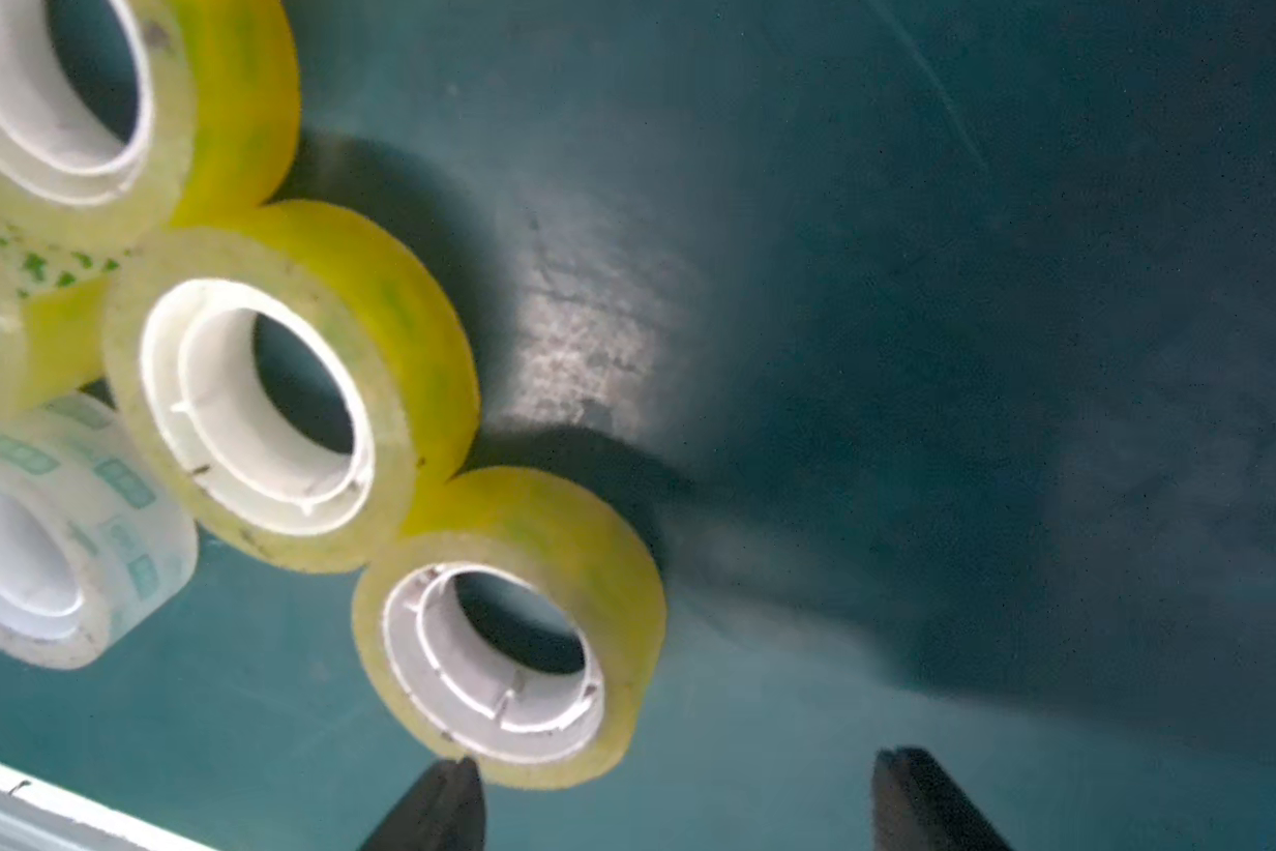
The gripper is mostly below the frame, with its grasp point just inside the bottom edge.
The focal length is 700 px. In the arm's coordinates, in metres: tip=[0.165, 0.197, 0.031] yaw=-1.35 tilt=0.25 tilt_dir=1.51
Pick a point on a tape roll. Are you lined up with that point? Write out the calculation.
Tape roll: pixel (607, 577)
Going straight down, the gripper lands at: (697, 684)
Gap right in the image ≈ -0.012 m
Gap up in the image ≈ 0.026 m
Image right, in the arm's axes = (cos(yaw), sin(yaw)) = (cos(-1.35), sin(-1.35)) = (0.219, -0.976)
Image up, in the arm's axes = (-sin(yaw), cos(yaw)) = (0.976, 0.219)
Move = gap right × image right + gap up × image up = -0.012 × (0.219, -0.976) + 0.026 × (0.976, 0.219) = (0.023, 0.017) m
Target = tip + move = (0.165, 0.197) + (0.023, 0.017) = (0.188, 0.214) m
Length of the move = √(0.023² + 0.017²) = 0.029 m
Lined up (within 0.02 m)? 0.029 ≥ 0.02, so no
